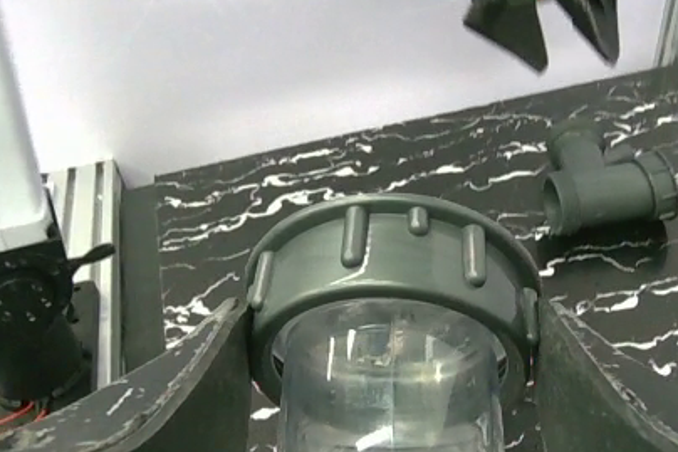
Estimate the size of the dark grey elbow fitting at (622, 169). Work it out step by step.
Real size ≈ 11.0 cm
Edge pixels: (546, 181), (667, 163)
Size in pixels = √((667 − 546)² + (181 − 163)²) = 122 px
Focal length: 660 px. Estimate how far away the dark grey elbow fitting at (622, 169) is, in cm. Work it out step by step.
Depth = focal length × real size / size in pixels = 660 × 11.0 / 122 = 59.5 cm
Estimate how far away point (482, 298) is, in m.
0.126
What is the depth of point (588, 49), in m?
0.849
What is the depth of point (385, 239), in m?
0.129
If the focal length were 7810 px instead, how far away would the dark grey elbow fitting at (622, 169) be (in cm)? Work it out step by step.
Depth = focal length × real size / size in pixels = 7810 × 11.0 / 122 = 704.2 cm
